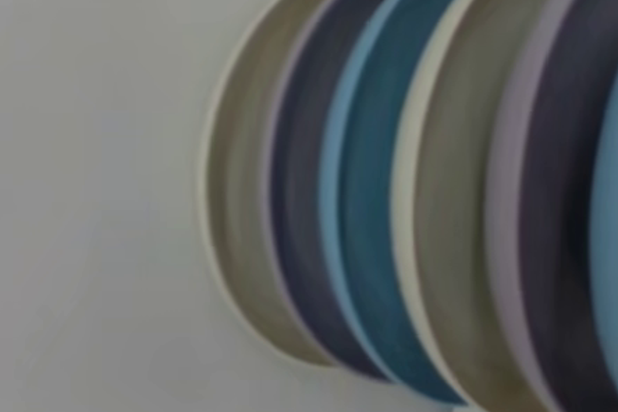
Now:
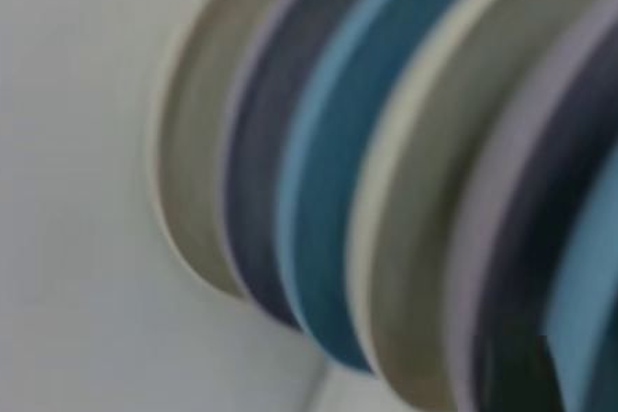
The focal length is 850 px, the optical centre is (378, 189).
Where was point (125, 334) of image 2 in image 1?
out of view
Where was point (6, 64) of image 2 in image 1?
[67, 230]
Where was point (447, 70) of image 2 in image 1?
[435, 112]
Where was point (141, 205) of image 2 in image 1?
[222, 310]
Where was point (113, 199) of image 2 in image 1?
[196, 313]
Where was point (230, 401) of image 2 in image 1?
out of view
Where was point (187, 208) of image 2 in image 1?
[261, 300]
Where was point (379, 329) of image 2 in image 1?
[454, 360]
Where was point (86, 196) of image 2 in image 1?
[172, 318]
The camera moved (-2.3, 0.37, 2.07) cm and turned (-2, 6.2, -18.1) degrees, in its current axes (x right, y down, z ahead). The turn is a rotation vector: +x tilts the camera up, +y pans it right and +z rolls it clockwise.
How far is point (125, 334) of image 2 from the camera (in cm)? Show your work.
Same point in image 1: out of view, so can't triangulate
Depth by eye ~ 36.2 cm
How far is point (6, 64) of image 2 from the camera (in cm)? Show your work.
Same point in image 1: (67, 230)
Lens distortion: small
Corrected for the turn = (67, 230) rotated by (2, -6.2, 18.1) degrees = (-33, 84)
Shift in x = -33 - 6 = -39 px
Pixels from centre = -33 - 378 = -411 px
Depth = (focal length * move right - pixels from centre * move ahead) / shift = (850 * (-2.3) - (-411) * 2.07) / (-39) = (-1955 - (-850.77)) / (-39) = -1104.23 / (-39) = 28.3 cm
